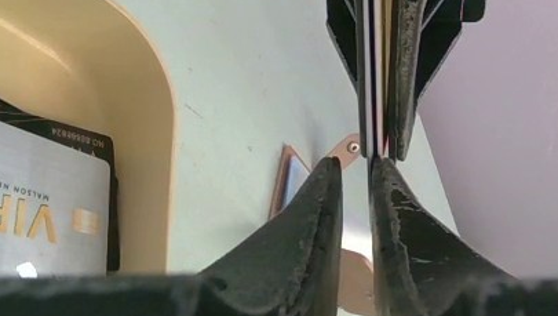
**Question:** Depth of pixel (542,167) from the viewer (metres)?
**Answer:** Estimated at 0.860 metres.

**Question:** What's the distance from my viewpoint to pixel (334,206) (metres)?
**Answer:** About 0.111 metres from the camera.

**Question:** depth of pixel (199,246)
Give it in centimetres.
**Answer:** Looks like 32.2 centimetres.

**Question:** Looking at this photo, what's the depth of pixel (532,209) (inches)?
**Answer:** Estimated at 34.5 inches.

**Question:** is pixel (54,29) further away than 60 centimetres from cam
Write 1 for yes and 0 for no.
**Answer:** 0

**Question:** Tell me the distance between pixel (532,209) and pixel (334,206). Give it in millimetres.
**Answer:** Roughly 858 millimetres.

